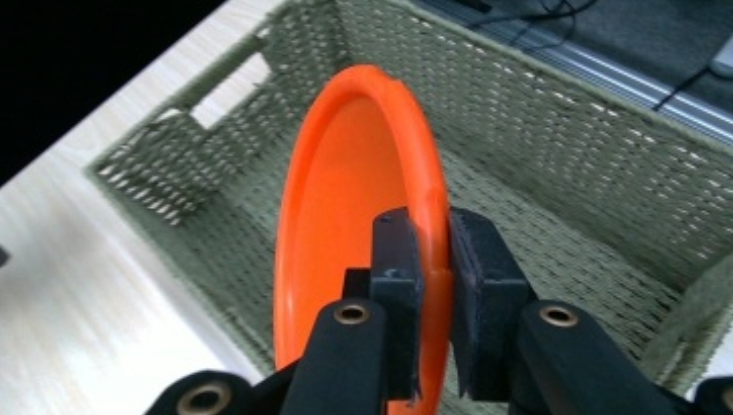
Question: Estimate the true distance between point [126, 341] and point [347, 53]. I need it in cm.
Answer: 34.6 cm

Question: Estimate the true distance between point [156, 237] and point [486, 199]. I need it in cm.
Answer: 26.2 cm

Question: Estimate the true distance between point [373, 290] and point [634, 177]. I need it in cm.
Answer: 29.3 cm

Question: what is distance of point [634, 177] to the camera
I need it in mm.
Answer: 300 mm, roughly.

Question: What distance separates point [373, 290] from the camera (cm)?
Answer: The depth is 7.7 cm.

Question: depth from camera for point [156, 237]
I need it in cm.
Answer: Approximately 31.4 cm.

